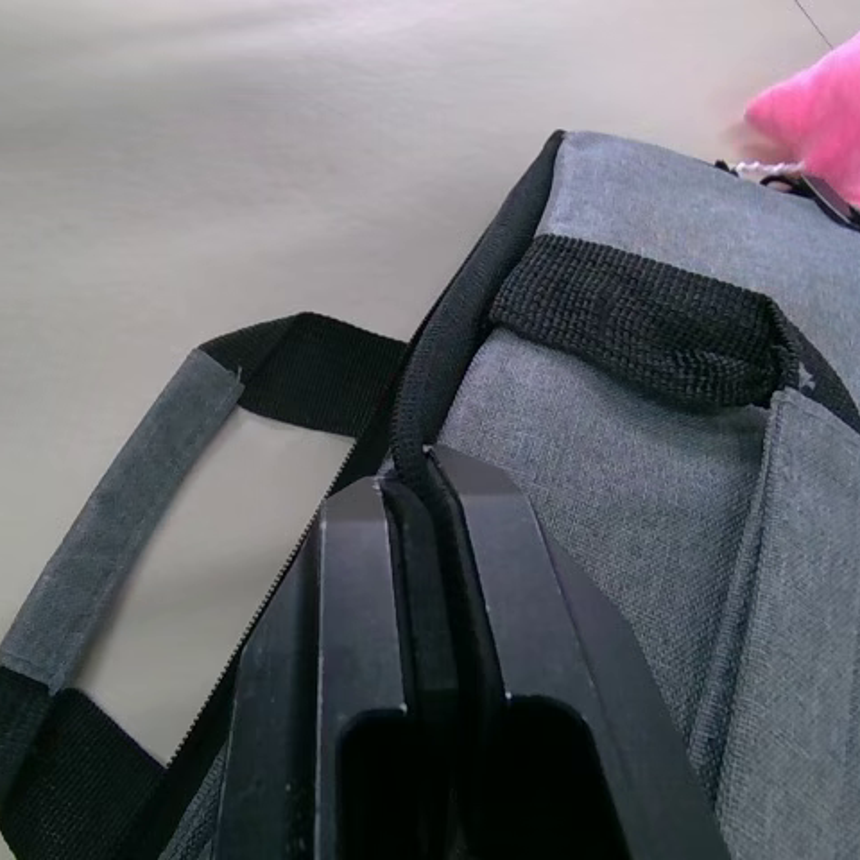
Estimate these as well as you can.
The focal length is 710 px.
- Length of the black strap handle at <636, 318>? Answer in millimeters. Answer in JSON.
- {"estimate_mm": 53}
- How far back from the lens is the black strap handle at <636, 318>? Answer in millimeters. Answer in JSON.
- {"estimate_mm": 129}
